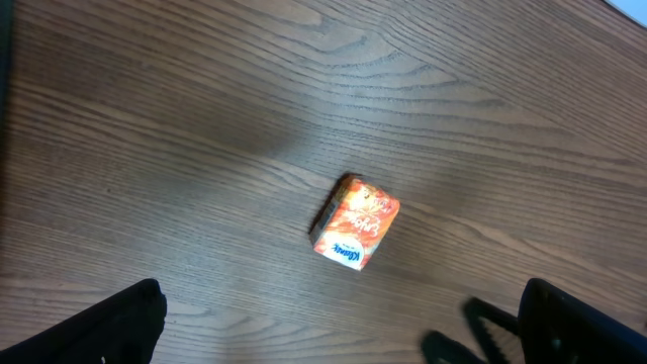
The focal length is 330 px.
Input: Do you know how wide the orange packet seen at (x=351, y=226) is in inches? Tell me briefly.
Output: Around 2.2 in, I'd say.
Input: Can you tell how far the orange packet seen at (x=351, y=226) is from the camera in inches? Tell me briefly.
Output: 11.3 in.
